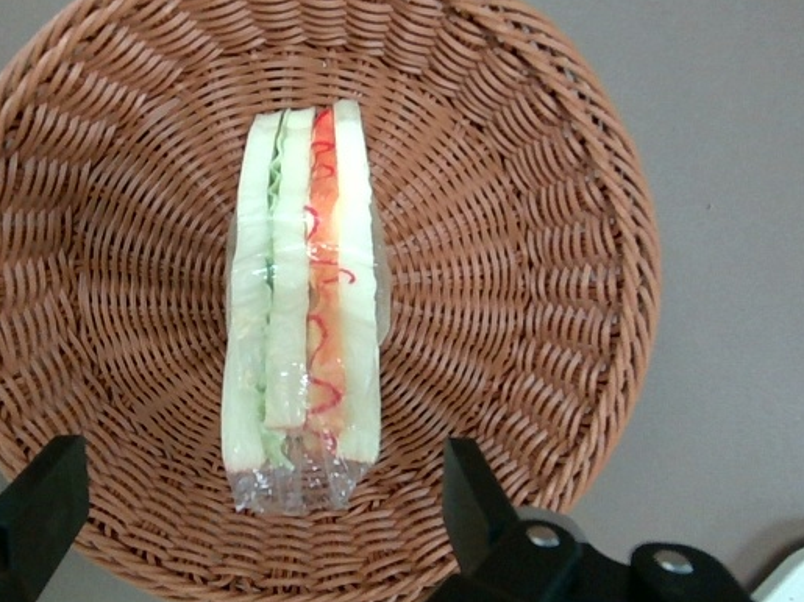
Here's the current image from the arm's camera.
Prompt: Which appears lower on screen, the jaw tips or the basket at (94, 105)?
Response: the jaw tips

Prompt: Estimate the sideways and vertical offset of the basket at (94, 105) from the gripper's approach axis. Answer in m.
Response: left 0.082 m; up 0.099 m

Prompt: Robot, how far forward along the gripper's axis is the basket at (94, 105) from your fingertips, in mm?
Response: approximately 114 mm

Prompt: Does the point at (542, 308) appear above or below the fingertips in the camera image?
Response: above

